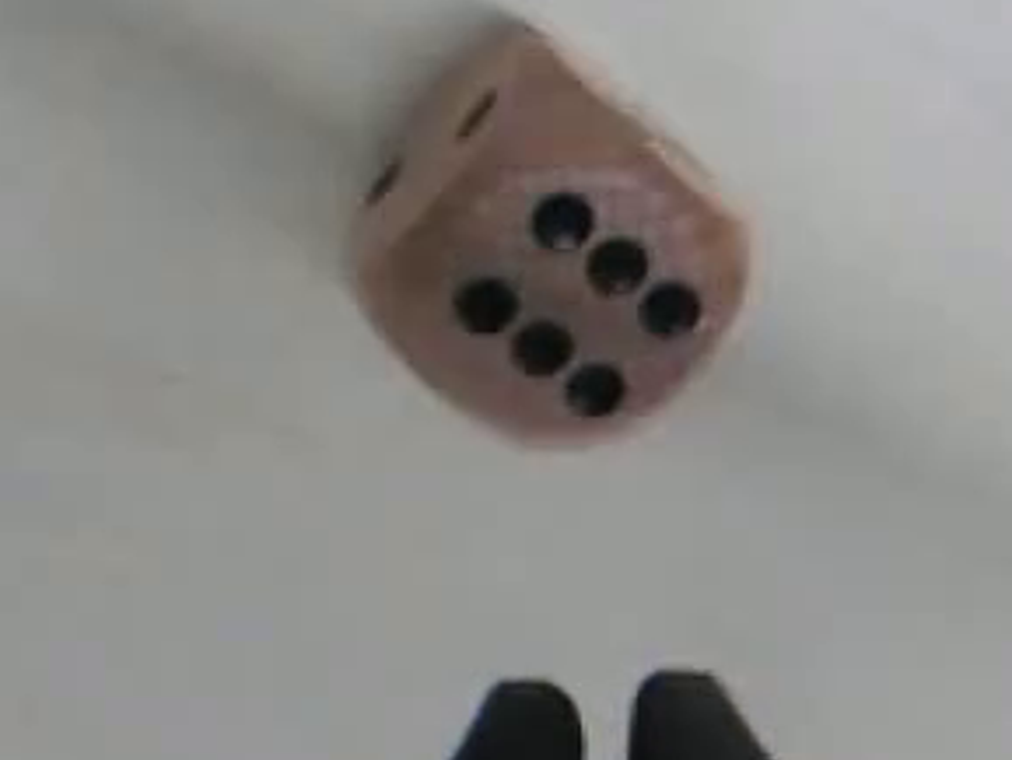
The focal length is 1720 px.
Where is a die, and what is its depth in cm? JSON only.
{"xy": [548, 260], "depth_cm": 14.7}
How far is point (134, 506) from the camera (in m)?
0.181
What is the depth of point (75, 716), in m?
0.190
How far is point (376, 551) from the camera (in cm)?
18.8
